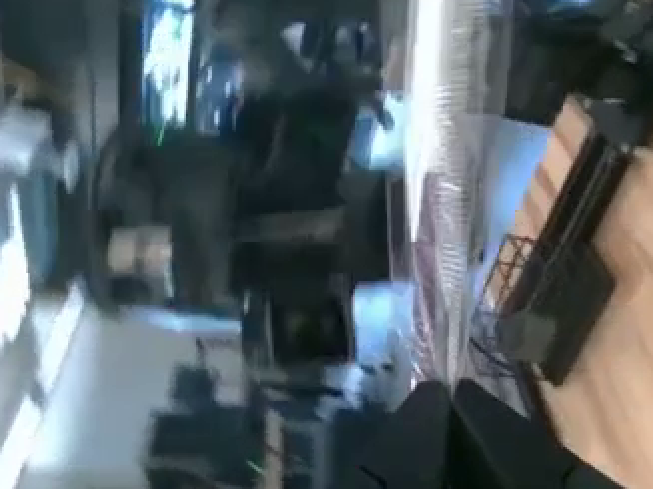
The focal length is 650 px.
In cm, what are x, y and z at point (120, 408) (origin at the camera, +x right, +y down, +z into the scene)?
(-124.2, 100.3, 401.7)

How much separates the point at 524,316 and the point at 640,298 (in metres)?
0.114

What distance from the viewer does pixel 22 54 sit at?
383.3 centimetres

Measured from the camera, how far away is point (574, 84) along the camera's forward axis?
0.623m

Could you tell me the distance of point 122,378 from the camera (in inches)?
158.66

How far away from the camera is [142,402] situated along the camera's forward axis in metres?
4.031

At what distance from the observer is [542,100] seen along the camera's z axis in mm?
613

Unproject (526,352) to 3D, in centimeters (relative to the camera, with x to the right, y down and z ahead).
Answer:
(20.8, 11.2, 65.1)

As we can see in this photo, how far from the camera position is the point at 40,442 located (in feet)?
12.887

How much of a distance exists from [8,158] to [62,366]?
1.237 m

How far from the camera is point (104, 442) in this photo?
156.91 inches

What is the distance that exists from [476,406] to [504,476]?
2.1 centimetres

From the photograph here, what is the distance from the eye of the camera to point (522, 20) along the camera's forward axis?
0.605m

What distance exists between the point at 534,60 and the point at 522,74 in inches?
0.68

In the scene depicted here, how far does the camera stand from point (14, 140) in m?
3.877

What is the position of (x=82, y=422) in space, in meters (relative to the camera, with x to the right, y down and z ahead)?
(-1.456, 1.076, 3.982)

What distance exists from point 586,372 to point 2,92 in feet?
12.815

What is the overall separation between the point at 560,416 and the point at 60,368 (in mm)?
3800
